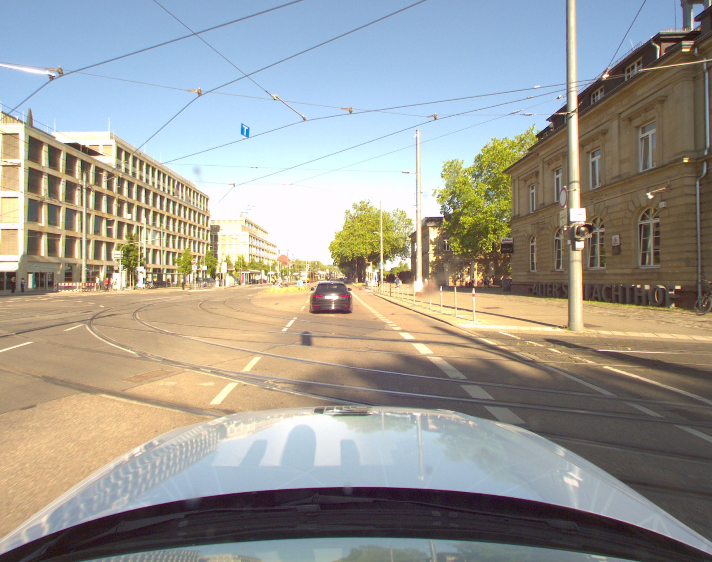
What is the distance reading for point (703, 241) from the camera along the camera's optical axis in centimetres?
1461

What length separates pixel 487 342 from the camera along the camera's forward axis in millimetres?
8295

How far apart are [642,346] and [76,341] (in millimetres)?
12937

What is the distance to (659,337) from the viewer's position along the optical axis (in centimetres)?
899

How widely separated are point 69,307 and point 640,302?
1115 inches

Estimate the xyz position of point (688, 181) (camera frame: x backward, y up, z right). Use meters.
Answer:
(-14.73, 3.93, 13.13)

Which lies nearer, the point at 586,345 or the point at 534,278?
the point at 586,345

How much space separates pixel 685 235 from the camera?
583 inches

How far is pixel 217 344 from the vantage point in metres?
8.08

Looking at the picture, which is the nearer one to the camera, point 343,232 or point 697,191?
point 697,191

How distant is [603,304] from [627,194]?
5458 millimetres

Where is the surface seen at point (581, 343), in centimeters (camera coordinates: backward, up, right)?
(-825, -137, 500)

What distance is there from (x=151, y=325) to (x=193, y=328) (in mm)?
1908

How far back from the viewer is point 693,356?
6907mm

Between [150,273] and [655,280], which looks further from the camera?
[150,273]

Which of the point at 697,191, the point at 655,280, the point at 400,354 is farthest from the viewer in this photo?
the point at 655,280

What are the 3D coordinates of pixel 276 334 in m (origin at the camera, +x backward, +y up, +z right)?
(-9.45, -1.40, -2.16)

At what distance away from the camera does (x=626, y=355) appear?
22.9 ft

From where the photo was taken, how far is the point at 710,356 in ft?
22.7

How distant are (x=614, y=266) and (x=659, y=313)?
19.5 ft

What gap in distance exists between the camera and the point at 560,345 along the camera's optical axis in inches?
317

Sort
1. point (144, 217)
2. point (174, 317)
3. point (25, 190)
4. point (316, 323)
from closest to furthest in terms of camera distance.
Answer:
point (316, 323), point (174, 317), point (25, 190), point (144, 217)

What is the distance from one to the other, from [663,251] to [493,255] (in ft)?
141
